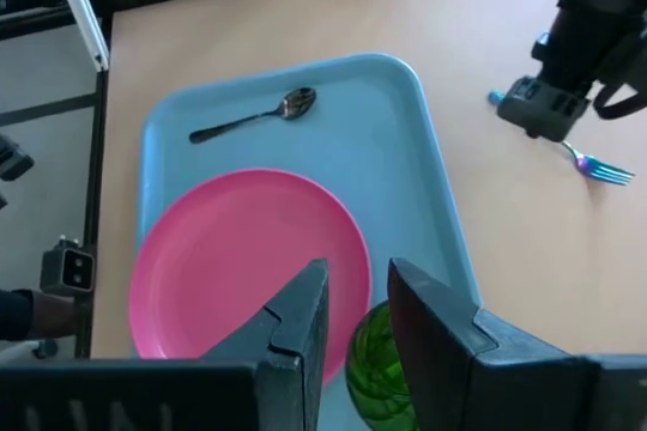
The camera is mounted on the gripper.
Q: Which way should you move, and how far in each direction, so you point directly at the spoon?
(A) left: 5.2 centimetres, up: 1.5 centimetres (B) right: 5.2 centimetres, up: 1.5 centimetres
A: (A) left: 5.2 centimetres, up: 1.5 centimetres
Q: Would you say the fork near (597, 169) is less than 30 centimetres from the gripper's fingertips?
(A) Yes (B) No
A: (B) No
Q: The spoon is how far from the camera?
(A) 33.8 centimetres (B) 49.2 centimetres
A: (B) 49.2 centimetres
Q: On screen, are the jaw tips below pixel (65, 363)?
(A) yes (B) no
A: (B) no
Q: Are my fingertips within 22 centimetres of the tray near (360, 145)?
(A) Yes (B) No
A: (B) No
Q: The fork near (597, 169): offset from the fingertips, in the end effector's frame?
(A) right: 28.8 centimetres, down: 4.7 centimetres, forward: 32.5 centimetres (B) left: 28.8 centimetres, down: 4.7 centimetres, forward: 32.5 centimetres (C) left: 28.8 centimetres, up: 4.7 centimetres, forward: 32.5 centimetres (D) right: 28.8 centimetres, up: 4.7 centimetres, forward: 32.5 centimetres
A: (A) right: 28.8 centimetres, down: 4.7 centimetres, forward: 32.5 centimetres
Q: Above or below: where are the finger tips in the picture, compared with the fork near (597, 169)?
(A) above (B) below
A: (B) below
